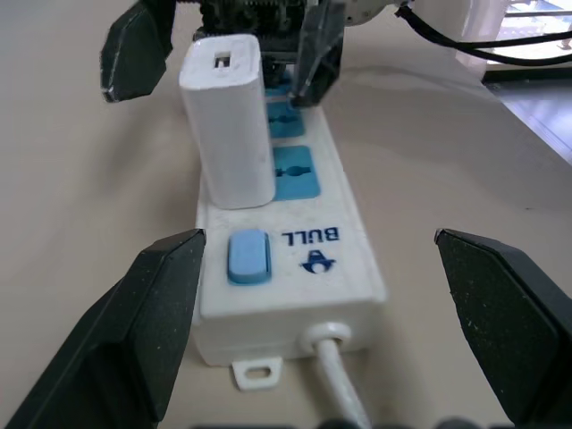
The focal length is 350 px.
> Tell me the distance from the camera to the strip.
11.0cm
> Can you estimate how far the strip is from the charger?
4.6cm
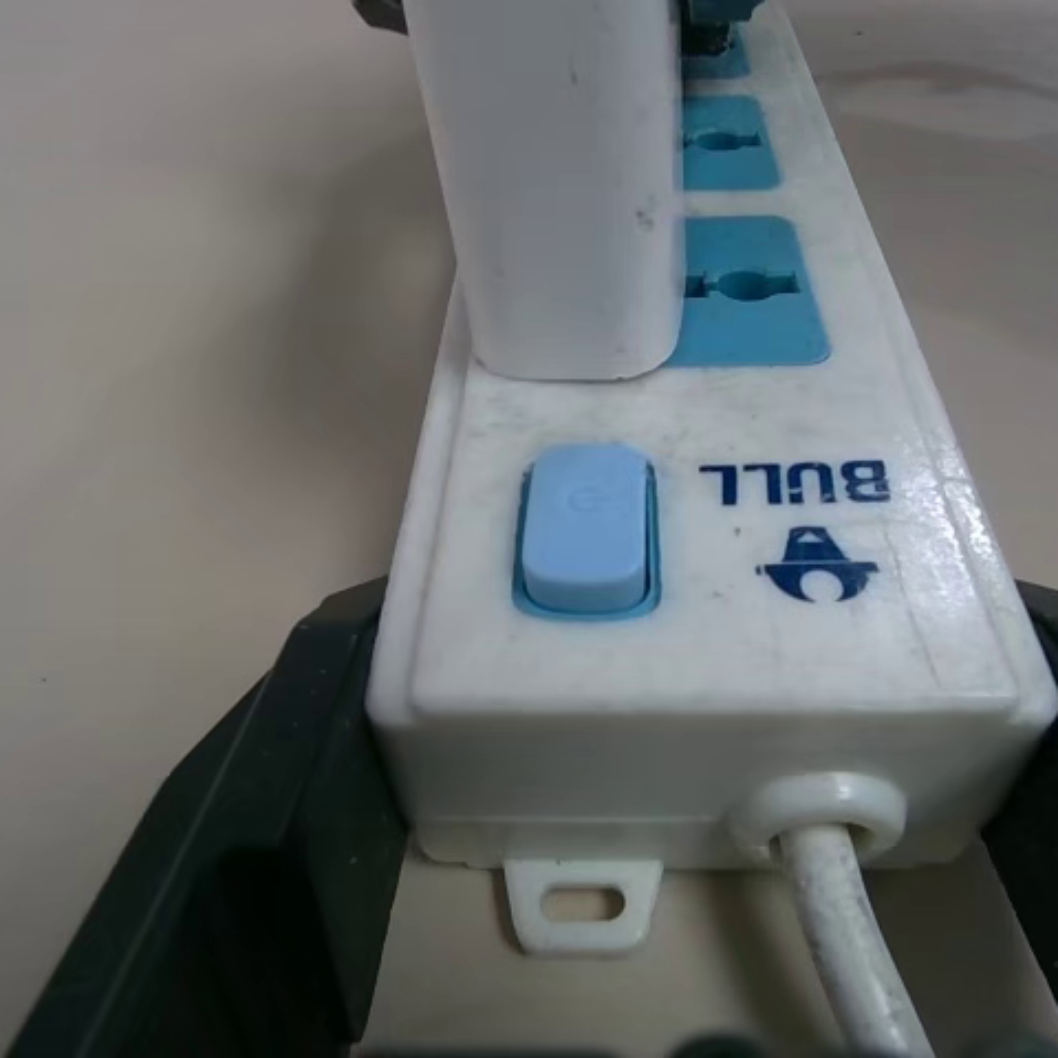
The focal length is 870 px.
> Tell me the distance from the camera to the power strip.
7.9cm
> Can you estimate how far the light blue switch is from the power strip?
1.7cm
